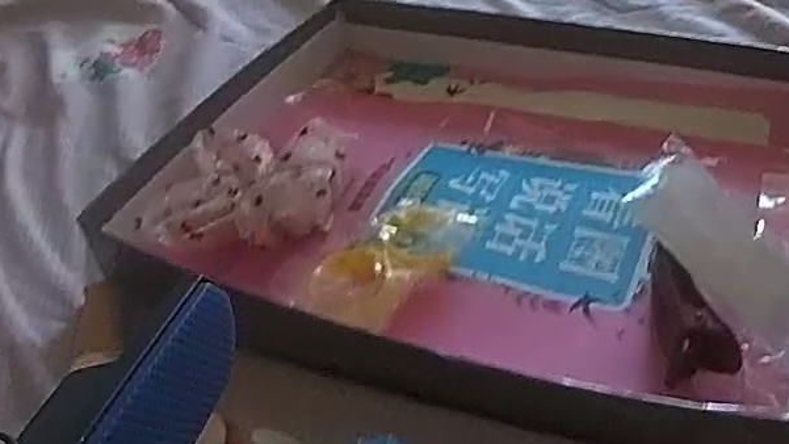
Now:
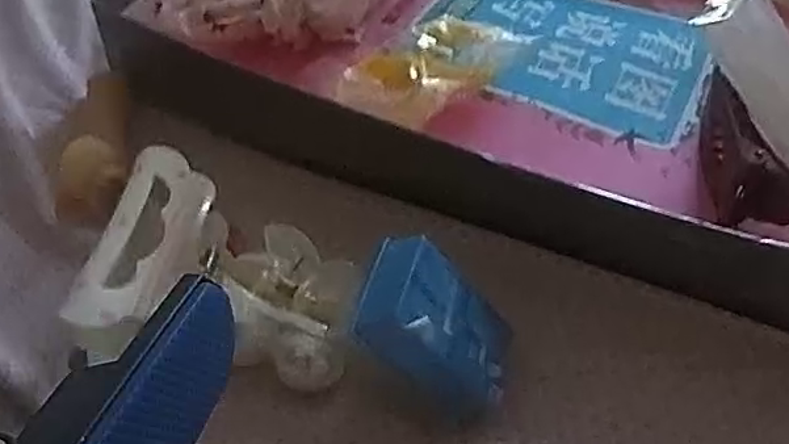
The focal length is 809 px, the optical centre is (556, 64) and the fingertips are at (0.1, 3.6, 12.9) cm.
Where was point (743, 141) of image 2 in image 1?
[685, 306]
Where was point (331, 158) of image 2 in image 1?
[308, 354]
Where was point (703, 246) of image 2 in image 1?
[648, 417]
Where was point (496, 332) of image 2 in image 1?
out of view
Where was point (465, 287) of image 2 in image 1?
out of view
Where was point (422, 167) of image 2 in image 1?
[389, 362]
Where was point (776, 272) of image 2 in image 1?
[721, 431]
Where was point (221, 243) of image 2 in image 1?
[219, 442]
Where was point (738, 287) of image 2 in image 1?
out of view
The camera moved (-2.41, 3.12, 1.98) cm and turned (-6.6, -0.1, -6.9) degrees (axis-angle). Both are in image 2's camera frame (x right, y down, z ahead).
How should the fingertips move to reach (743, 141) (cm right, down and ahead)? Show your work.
In image 1: (685, 306)
Lens distortion: small
Without the rotation = (685, 306) rotated by (6.6, 0.1, 6.9) degrees = (659, 221)
Shift in x = 659 − 743 = -84 px
Pixels from centre = 659 − 556 = 103 px
Depth = (focal length × move right − pixels from centre × move ahead) ÷ shift = (809 × (-2.41) − 103 × 1.98) ÷ (-84) = (-1949.69 − 203.94) ÷ (-84) = -2153.63 ÷ (-84) = 25.6 cm
Right of the camera ≈ 6.1 cm
Down from the camera ≈ 2.5 cm
Offset = (right, down, depth) − fingertips = (6.1, 2.5, 25.6) − (0.1, 3.6, 12.9) = (6.0, -1.1, 12.7) cm
Between the fingers? no
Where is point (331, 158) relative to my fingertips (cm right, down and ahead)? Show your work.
In image 1: (308, 354)
Lens distortion: too large to triangulate
Depth ≈ 25.6 cm
Right of the camera ≈ -7.4 cm
Down from the camera ≈ 3.1 cm
Offset = (right, down, depth) − fingertips = (-7.4, 3.1, 25.6) − (0.1, 3.6, 12.9) = (-7.5, -0.5, 12.7) cm
Between the fingers? no
